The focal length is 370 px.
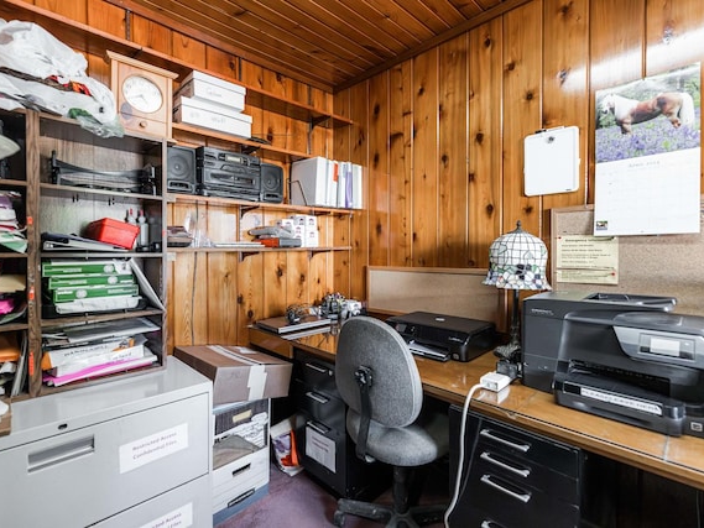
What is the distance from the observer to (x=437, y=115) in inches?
85.4

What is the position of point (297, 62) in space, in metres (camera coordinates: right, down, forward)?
(-0.35, -1.30, 2.40)

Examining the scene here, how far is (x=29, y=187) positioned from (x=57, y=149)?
42cm

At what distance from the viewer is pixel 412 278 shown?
2.27 meters

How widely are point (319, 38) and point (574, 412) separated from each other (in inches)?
86.3

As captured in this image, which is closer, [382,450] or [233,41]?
[382,450]

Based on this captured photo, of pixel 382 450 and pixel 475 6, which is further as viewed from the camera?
pixel 475 6

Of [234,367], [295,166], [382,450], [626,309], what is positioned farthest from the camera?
[295,166]

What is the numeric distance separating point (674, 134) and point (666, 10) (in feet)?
1.61

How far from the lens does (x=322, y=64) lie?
2.44 m

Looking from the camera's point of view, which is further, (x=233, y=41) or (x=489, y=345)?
(x=233, y=41)

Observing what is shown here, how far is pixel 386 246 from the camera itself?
245cm

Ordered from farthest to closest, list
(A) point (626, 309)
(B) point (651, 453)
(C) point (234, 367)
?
1. (C) point (234, 367)
2. (A) point (626, 309)
3. (B) point (651, 453)

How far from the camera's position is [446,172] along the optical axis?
7.02ft

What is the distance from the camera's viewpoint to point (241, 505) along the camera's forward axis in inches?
69.7

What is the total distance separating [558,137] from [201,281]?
77.2 inches

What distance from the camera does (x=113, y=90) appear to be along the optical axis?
5.19 ft

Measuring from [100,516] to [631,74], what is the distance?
2557mm

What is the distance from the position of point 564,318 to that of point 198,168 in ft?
5.75

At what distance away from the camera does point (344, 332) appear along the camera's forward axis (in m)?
1.46

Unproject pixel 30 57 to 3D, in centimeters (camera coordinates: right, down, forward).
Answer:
(-109, -70, 126)

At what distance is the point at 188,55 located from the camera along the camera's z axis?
2.06 meters

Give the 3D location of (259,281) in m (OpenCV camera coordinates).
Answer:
(-0.59, 0.11, 2.36)
